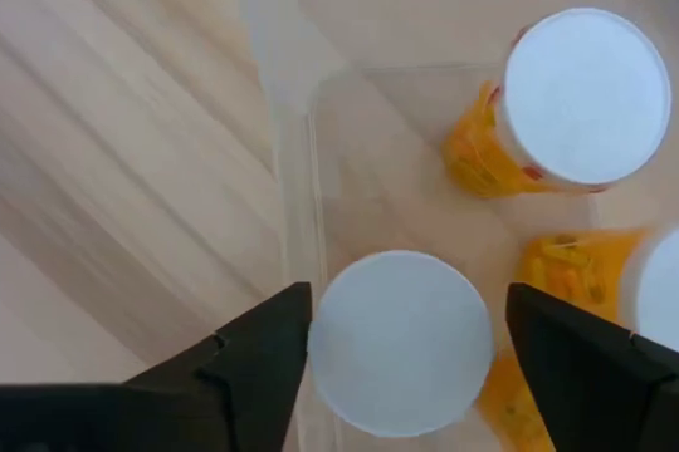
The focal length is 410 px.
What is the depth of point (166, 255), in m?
0.16
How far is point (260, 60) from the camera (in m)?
0.16
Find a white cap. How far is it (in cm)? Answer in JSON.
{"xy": [399, 334], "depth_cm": 9.3}
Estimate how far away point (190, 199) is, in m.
0.16
